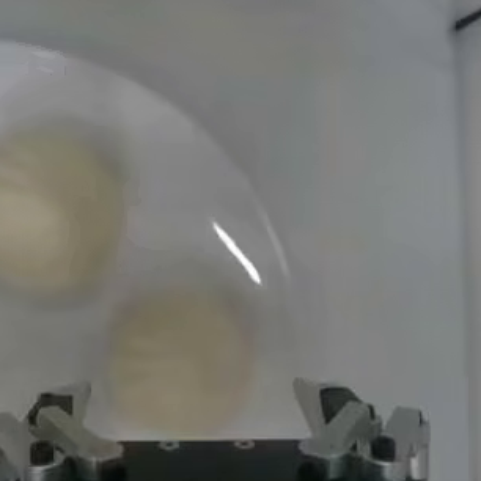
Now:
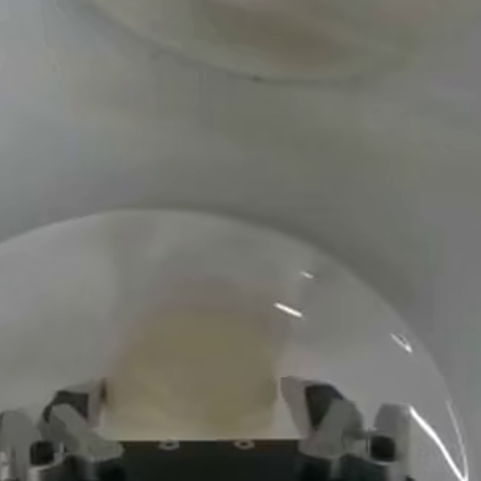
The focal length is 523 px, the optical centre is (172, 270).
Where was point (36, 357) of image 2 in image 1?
out of view
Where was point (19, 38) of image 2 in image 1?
out of view
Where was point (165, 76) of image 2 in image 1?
out of view
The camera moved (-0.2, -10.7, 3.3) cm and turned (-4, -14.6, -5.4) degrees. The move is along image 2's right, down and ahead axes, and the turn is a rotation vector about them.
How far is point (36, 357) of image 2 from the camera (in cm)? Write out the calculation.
Same point in image 1: out of view, so can't triangulate
Depth by eye ≈ 22.8 cm
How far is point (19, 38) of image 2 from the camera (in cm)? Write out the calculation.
Same point in image 1: out of view, so can't triangulate
Depth by eye ≈ 23.4 cm
